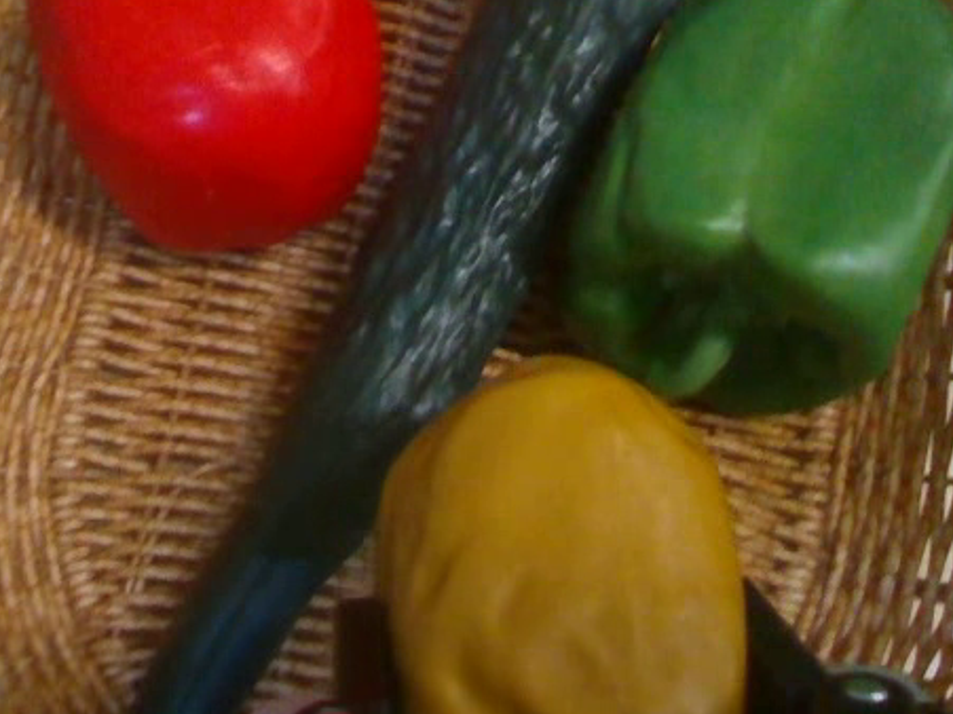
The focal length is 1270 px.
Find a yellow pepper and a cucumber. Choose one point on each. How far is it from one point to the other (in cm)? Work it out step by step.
Yellow pepper: at (567, 596), depth ≈ 15.9 cm
Cucumber: at (461, 279), depth ≈ 25.2 cm
Offset across the image ≈ 5.1 cm
Depth offset = 25.2 - 15.9 = 9.3 cm
Distance = sqrt(offset across the image^2 + depth offset^2) = sqrt(5.1^2 + 9.3^2) = 10.6 cm
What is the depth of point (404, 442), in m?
0.251
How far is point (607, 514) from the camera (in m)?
0.162
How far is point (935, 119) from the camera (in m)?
0.231
